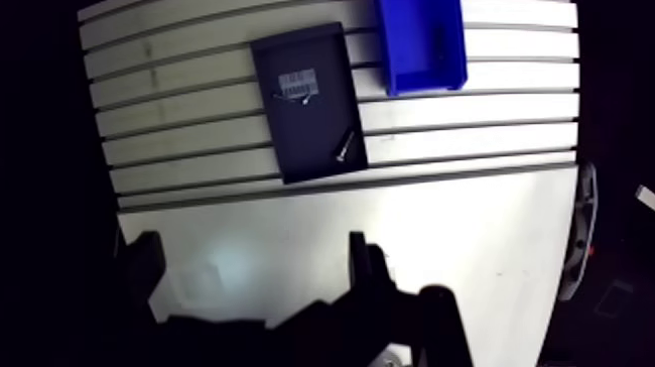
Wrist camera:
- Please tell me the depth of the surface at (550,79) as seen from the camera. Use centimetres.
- 52.4 cm
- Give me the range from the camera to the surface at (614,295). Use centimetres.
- 184.1 cm
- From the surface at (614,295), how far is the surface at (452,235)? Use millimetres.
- 2099 mm
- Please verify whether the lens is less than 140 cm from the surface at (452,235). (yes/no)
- yes
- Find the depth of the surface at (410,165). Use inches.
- 22.8 in
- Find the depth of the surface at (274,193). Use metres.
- 0.591 m
